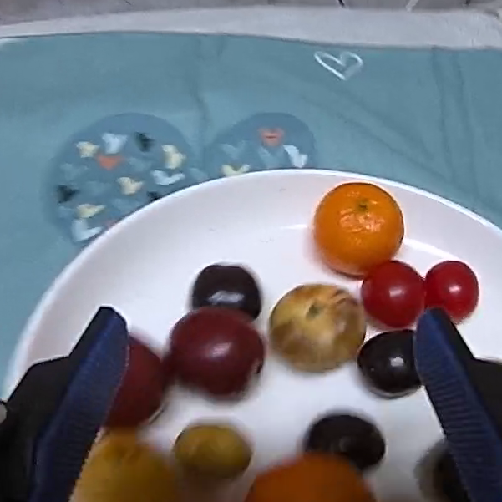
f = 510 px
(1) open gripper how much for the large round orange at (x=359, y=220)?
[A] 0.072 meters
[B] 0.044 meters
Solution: B
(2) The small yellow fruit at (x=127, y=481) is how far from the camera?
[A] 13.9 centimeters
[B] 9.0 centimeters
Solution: A
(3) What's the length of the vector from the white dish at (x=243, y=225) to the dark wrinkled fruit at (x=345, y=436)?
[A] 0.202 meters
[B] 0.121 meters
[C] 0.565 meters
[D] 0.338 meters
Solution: B
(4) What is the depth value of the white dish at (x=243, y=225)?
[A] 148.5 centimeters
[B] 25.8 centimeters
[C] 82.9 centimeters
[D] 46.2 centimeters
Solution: B
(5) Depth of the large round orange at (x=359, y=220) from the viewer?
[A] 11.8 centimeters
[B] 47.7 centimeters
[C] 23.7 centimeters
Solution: C
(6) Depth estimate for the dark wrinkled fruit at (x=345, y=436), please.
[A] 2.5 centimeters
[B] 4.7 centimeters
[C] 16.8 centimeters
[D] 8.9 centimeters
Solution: C
